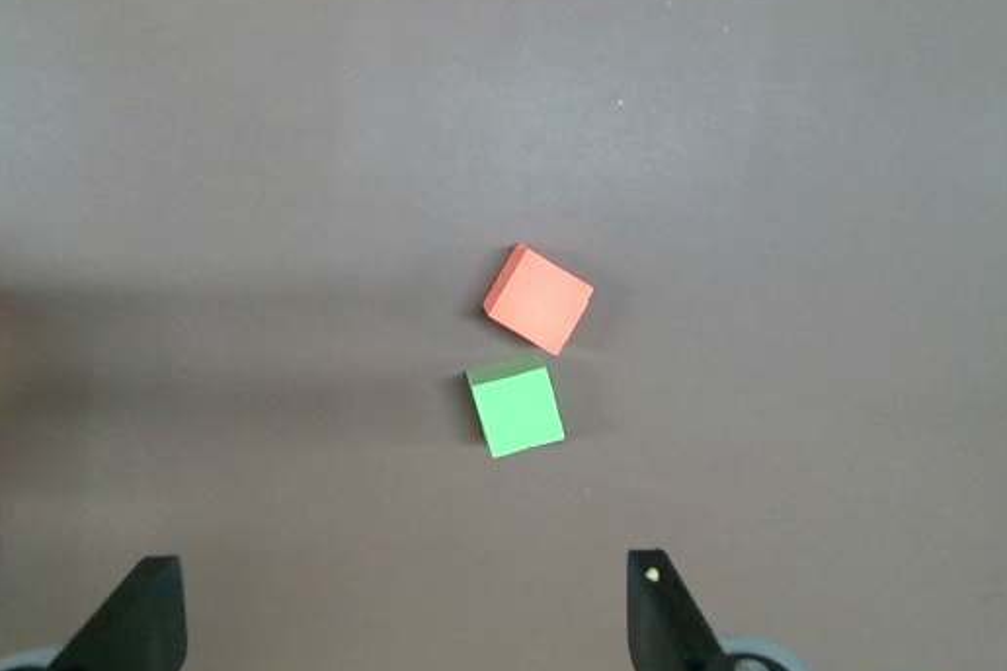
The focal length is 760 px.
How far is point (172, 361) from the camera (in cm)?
62.4
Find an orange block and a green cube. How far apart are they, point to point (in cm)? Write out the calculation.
Orange block: pixel (537, 299), depth ≈ 56.7 cm
Green cube: pixel (512, 391), depth ≈ 57.5 cm
Offset in the image plane ≈ 7.2 cm
Depth offset = 57.5 - 56.7 = 0.8 cm
Straight-line distance = sqrt(offset in the image plane^2 + depth offset^2) = sqrt(7.2^2 + 0.8^2) = 7.2 cm
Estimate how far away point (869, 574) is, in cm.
66.4
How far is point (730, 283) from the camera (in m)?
0.63
